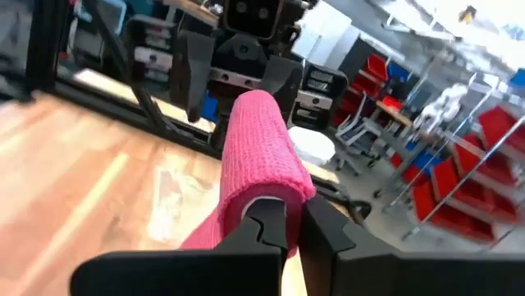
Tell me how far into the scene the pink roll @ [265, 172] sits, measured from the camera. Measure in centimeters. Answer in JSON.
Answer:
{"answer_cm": 8.9}
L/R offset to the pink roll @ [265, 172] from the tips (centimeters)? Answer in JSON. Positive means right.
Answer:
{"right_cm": -1.0}
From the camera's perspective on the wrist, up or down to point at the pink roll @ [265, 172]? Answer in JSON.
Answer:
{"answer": "up"}
